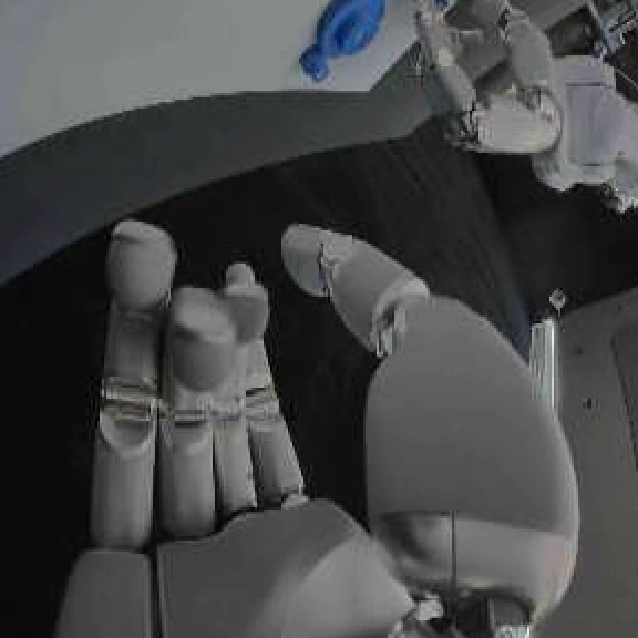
**distance from camera to point (384,43)? Use mm. Tell me briefly.**
260 mm or so.

**Let me know the depth of point (156,131). Use mm. Tell me briefly.**
Point (156,131) sits about 194 mm away.

**Depth to point (379,45), please. Use mm. Tell me briefly.**
It's 259 mm away.

**How much distance separates the camera from point (129,98)? Use mm. Tell me briefly.**
That's 139 mm.

**Where along the depth axis is point (167,120), counting from the camera? Use mm. Tell me briefly.**
Approximately 193 mm.

**Looking at this photo, what's the depth of point (273,74)? Use mm. Tell me briefly.**
Looks like 215 mm.

